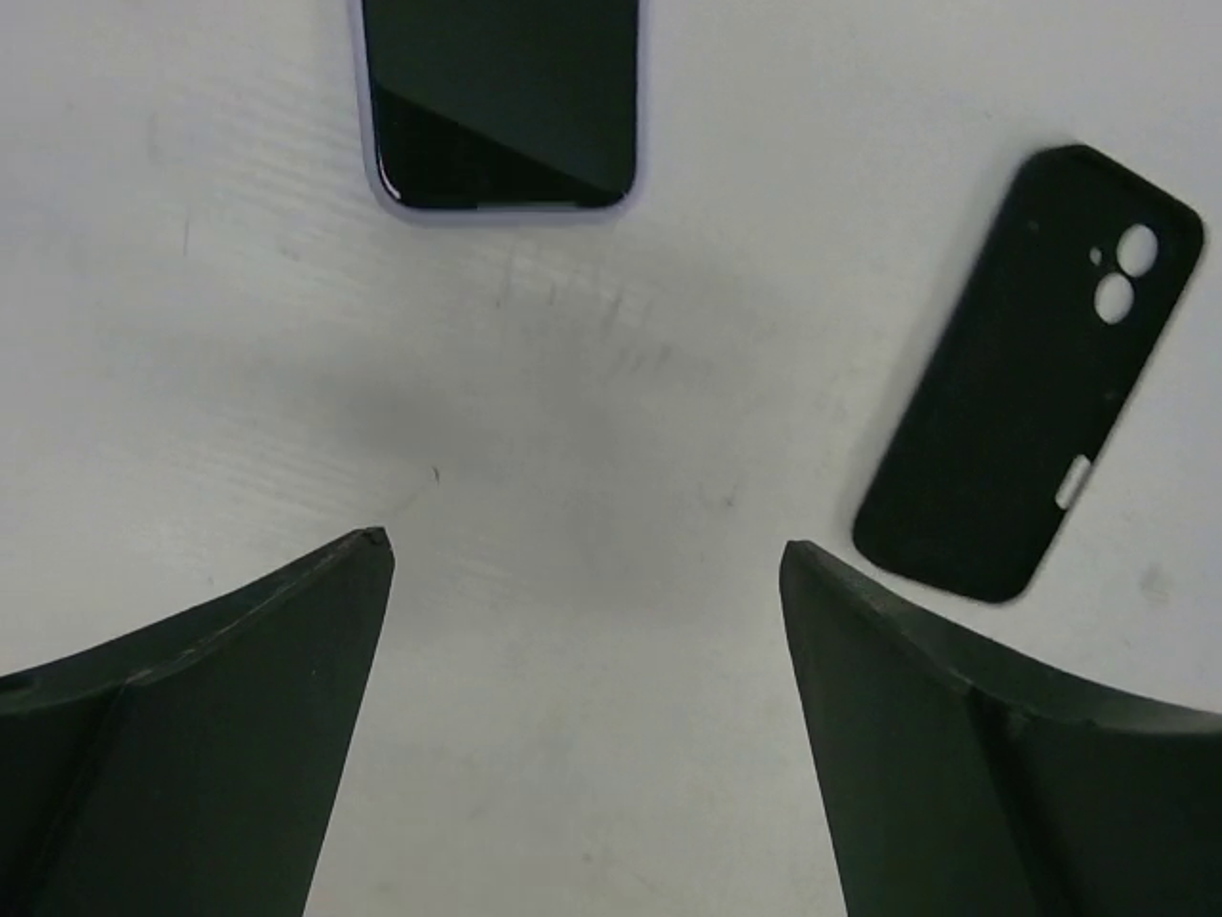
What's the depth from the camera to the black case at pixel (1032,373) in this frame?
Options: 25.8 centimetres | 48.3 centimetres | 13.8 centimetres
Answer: 25.8 centimetres
